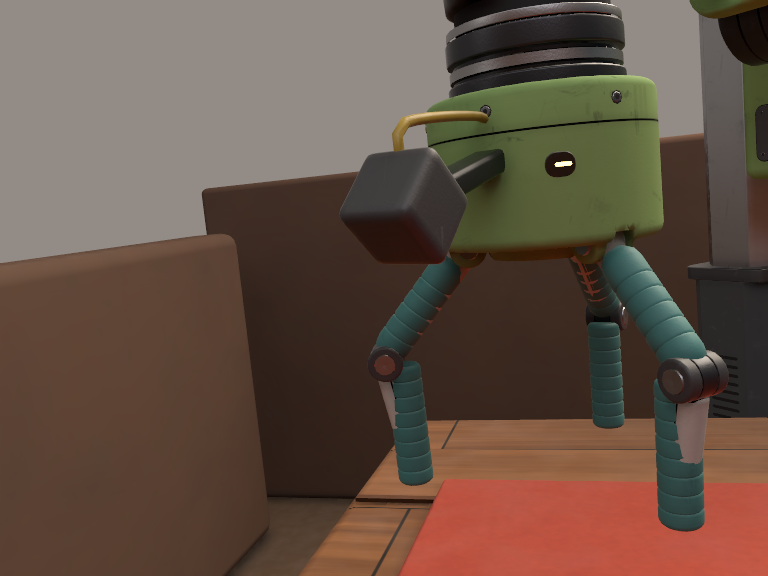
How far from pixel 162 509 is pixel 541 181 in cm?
169.3

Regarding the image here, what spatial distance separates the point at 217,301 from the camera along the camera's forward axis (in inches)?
79.93

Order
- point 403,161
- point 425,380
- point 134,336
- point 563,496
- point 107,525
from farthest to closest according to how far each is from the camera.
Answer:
point 425,380 → point 134,336 → point 107,525 → point 563,496 → point 403,161

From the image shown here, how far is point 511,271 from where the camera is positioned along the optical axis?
7.240 feet

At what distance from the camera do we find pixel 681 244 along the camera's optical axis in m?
2.065

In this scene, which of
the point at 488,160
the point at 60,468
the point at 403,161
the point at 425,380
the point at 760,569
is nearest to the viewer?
the point at 403,161

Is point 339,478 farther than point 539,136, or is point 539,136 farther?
point 339,478

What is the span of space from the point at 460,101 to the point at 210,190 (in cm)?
230.4

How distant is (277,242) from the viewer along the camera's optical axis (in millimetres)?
2402

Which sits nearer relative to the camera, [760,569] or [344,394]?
[760,569]

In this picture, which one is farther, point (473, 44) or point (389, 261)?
point (473, 44)

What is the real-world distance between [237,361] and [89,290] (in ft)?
2.180

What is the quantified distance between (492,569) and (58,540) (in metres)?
1.243

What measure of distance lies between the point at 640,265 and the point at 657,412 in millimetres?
47

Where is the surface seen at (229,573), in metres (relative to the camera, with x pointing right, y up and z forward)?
(-0.437, -0.808, 2.045)

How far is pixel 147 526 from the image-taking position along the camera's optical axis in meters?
1.661

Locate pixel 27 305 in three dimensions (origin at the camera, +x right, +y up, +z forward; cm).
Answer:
(-66.6, -3.3, 135.2)

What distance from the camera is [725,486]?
0.485m

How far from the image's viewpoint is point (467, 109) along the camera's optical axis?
0.785ft

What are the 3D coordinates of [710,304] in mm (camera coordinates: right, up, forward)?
(409, -21, 905)

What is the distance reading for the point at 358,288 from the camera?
2348mm

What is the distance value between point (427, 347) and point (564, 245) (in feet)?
6.861

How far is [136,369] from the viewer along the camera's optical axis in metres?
1.657
